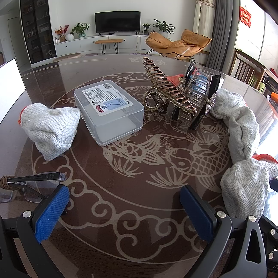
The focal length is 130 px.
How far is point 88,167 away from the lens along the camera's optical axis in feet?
0.394

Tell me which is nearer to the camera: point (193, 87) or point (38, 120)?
point (38, 120)

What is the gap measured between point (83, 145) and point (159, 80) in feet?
0.397

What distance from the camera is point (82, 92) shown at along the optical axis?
0.148 metres

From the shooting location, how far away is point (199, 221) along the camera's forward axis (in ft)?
0.227

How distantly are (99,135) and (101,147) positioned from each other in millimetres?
19

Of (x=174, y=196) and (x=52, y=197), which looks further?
(x=174, y=196)

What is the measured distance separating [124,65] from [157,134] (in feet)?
0.796

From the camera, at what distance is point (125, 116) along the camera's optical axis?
12.6 cm

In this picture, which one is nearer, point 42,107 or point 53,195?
point 53,195

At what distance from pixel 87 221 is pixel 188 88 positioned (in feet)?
0.610

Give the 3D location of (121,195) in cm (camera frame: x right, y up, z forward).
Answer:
(-1.4, -4.9, 10.6)

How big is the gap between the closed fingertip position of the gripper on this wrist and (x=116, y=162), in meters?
0.022

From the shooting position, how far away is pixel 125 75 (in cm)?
25.9

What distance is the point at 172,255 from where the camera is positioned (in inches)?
2.93

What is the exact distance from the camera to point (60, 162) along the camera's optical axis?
0.119 m

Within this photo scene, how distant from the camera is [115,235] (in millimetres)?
83

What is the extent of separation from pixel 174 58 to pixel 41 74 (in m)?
1.528

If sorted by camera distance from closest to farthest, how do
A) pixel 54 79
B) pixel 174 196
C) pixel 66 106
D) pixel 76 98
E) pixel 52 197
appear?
pixel 52 197
pixel 174 196
pixel 76 98
pixel 66 106
pixel 54 79

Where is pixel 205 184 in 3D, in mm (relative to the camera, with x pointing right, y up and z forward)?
(70, -45, 119)

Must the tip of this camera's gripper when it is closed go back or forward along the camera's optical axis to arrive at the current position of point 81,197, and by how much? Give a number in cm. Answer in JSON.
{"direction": "back", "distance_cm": 2.7}

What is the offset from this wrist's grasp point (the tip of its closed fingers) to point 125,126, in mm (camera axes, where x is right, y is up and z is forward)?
(1, 57, 11)

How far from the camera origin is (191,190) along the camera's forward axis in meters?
0.094

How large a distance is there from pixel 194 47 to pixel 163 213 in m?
2.032

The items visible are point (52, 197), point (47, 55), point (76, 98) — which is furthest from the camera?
point (47, 55)

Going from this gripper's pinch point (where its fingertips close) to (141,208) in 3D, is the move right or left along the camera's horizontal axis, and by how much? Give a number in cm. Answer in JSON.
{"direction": "right", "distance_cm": 1.9}

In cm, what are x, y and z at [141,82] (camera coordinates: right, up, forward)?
(0.7, 11.0, 24.2)
